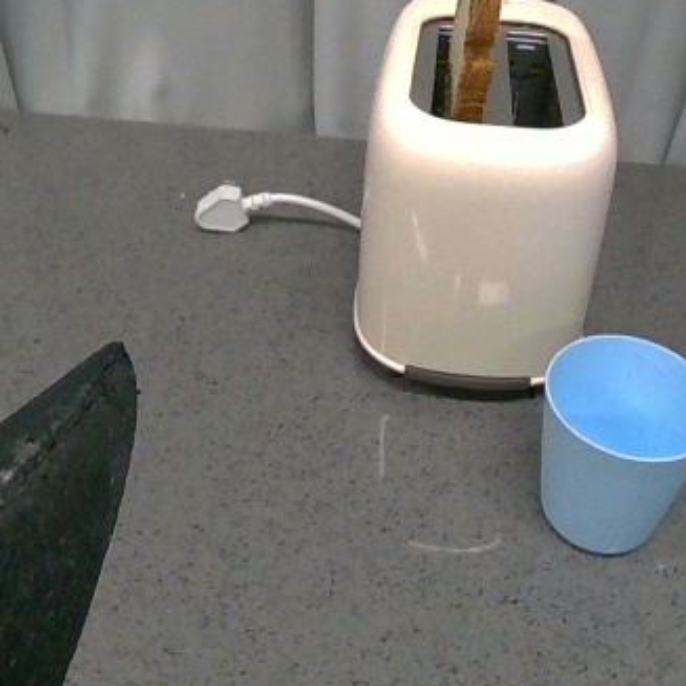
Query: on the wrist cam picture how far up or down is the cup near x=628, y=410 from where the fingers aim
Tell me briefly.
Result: Just 22.9cm down.
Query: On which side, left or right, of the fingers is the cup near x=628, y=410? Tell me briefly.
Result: Should be right.
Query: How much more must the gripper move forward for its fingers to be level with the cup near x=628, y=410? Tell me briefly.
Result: Roughly 24.3cm ahead of the tips.
